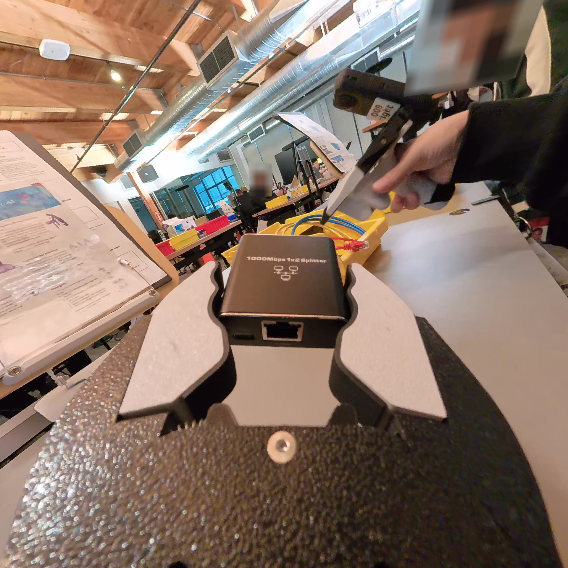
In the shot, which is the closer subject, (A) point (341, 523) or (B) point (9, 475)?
(A) point (341, 523)

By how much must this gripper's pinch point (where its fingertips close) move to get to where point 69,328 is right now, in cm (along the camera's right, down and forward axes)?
(-31.5, 7.6, 20.8)

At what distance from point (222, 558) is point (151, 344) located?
5.7 cm

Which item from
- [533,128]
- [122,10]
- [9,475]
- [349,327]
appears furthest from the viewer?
[122,10]

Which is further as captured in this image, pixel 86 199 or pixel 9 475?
pixel 86 199

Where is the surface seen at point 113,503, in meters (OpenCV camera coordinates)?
(-0.030, 0.038, 0.042)

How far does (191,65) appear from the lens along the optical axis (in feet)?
12.612

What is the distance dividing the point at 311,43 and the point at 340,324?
267.10 inches

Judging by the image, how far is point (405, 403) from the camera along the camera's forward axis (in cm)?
6.1

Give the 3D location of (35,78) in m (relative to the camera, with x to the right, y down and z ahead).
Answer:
(-3.408, -2.817, 3.262)

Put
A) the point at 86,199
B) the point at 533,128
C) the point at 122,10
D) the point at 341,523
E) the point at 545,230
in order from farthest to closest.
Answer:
the point at 122,10 → the point at 545,230 → the point at 86,199 → the point at 533,128 → the point at 341,523

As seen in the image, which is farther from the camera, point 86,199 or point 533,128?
point 86,199

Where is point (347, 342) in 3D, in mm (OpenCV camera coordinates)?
(21, 19, 78)

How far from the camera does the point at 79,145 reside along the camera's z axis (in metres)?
4.904

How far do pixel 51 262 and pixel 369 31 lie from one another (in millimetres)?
6409

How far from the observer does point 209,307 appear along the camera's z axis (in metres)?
0.092

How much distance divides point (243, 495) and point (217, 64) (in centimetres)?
456.5

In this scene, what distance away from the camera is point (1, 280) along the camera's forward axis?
34.4 centimetres

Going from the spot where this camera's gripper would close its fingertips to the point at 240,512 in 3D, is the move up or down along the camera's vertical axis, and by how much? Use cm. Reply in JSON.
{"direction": "down", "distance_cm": 5.0}

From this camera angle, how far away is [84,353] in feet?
5.420

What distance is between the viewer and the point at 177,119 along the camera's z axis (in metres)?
4.194

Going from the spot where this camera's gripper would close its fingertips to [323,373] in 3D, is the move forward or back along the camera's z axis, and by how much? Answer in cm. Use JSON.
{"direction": "forward", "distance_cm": 10.3}

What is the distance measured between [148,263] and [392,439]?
51.2cm

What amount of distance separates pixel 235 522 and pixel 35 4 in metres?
4.457

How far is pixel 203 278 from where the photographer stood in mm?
109

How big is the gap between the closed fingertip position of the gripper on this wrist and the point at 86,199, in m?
0.525

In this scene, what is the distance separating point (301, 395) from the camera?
231 millimetres
